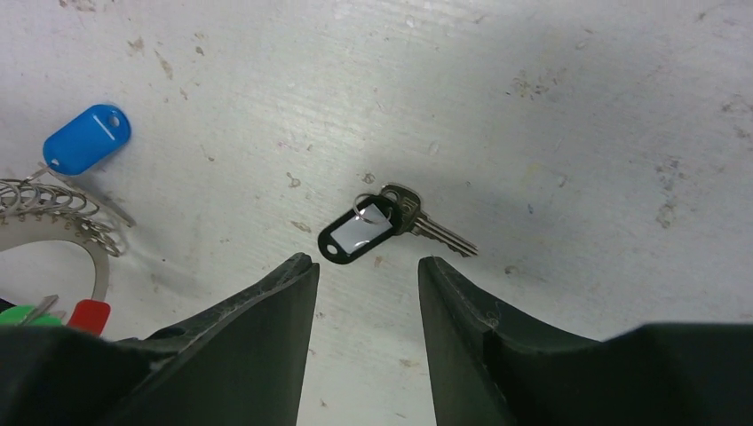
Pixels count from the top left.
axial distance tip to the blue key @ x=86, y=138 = 6.5 cm
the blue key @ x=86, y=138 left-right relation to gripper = left
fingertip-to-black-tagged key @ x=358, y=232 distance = 4.0 cm
